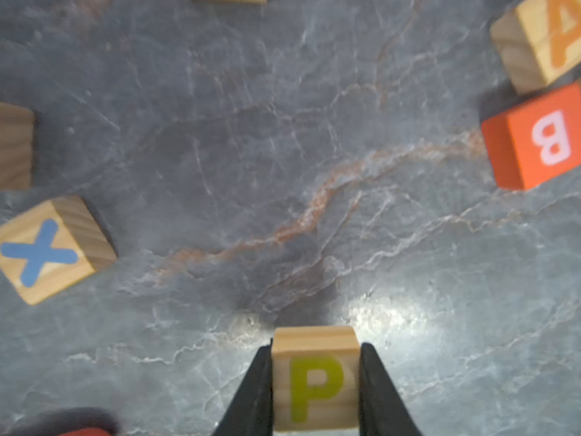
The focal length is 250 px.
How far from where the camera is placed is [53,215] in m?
0.099

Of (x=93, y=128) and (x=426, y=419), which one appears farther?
(x=426, y=419)

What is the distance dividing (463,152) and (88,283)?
0.173m

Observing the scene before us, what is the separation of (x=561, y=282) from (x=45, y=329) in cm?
24.2

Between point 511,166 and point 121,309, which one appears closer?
point 511,166

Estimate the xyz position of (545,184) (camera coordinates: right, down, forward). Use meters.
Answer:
(0.117, -0.014, 0.108)

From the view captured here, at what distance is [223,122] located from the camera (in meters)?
0.106

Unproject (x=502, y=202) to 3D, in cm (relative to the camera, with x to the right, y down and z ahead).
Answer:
(9.7, -0.7, 10.9)

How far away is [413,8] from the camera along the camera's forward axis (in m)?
0.098

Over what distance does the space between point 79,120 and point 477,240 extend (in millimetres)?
177

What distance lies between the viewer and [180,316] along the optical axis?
0.119 metres

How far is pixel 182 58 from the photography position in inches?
4.04

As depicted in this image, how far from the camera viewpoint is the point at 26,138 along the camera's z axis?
10.5 cm

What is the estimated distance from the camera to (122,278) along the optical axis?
0.117 metres

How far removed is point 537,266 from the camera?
11.4 cm

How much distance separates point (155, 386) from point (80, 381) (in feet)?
0.111

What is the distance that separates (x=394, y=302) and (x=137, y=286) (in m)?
0.117

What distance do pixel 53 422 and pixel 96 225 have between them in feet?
0.310

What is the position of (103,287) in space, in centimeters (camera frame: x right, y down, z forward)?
(-8.2, 2.9, 11.8)

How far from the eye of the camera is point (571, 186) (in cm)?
10.8

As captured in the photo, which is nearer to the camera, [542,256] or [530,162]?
[530,162]
